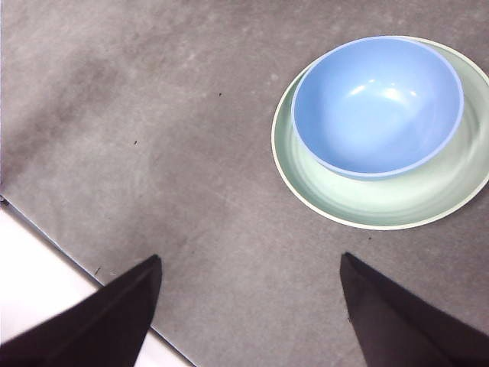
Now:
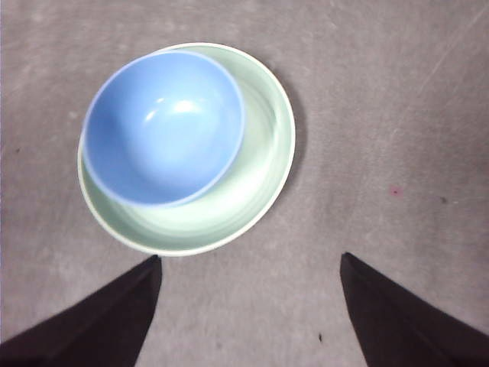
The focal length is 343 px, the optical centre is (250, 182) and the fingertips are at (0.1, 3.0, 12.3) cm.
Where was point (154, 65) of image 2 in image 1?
[376, 47]
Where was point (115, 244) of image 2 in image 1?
[280, 195]
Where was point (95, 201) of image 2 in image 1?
[278, 153]
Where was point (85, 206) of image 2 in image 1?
[263, 156]
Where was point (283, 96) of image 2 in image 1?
out of view
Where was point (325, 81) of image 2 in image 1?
out of view
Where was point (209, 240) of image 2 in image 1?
[367, 222]
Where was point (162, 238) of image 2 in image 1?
[323, 204]
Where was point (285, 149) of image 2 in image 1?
[481, 163]
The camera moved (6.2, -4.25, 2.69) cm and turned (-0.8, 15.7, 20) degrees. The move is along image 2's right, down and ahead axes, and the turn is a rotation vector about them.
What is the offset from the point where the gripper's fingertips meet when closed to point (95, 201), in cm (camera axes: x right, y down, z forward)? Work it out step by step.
In image 1: (278, 153)
Lens distortion: small
Without the rotation = (278, 153) rotated by (0.8, -15.7, -20) degrees = (172, 156)
Parallax in x = 172 - 95 = 77 px
Pixels from centre = 172 - 250 = -78 px
Depth = (focal length * move right - pixels from centre * move ahead) / parallax = (343 * 6.2 - (-78) * 2.69) / 77 = (2126.6 - (-209.82)) / 77 = 2336.42 / 77 = 30.3 cm
Right of the camera = (x - centre x) * depth / focal length = (95 - 250) * 30.3 / 343 = -13.7 cm
Down from the camera = (y - centre y) * depth / focal length = (201 - 182) * 30.3 / 343 = 1.7 cm
Offset = (right, down, depth) - fingertips = (-13.7, 1.7, 30.3) - (0.1, 3.0, 12.3) = (-13.8, -1.3, 18.0) cm
Between the fingers? no
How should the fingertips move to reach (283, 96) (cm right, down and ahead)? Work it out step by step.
In image 1: out of view, so can't triangulate
Depth ≈ 30.3 cm
Right of the camera = (x - centre x) * depth / focal length = (283 - 250) * 30.3 / 343 = 2.9 cm
Down from the camera = (y - centre y) * depth / focal length = (96 - 182) * 30.3 / 343 = -7.6 cm
Offset = (right, down, depth) - fingertips = (2.9, -7.6, 30.3) - (0.1, 3.0, 12.3) = (2.8, -10.6, 18.0) cm
Between the fingers? no
